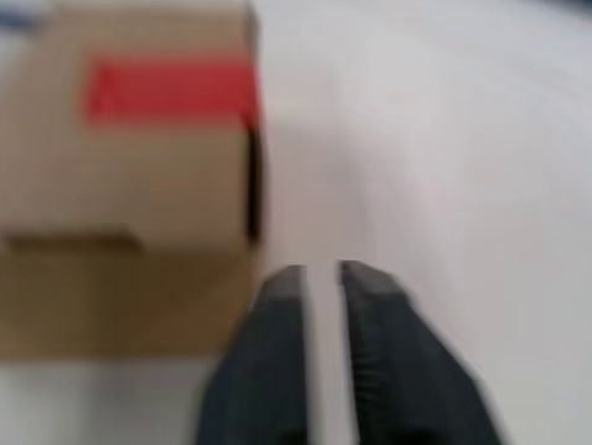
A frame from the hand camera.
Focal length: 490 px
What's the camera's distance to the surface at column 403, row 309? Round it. 7 centimetres
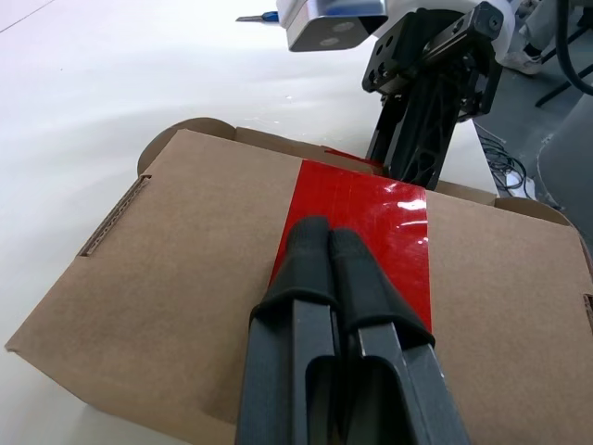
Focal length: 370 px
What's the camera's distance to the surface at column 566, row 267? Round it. 12 centimetres
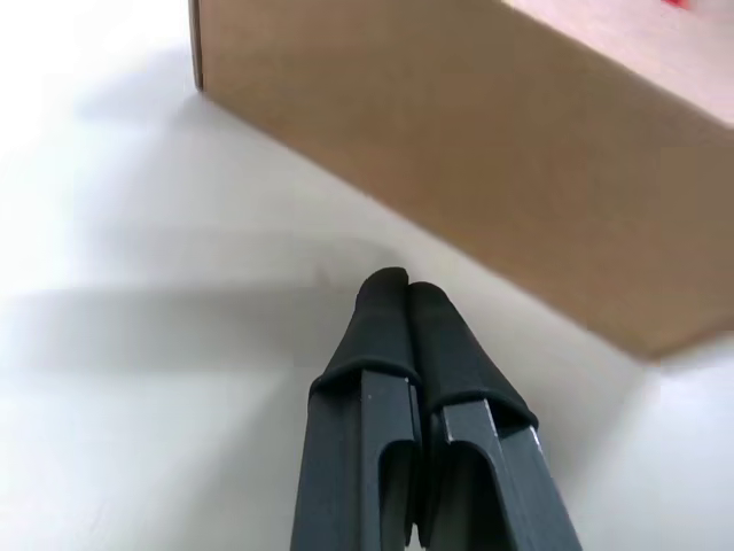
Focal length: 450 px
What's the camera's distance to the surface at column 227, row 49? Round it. 11 centimetres
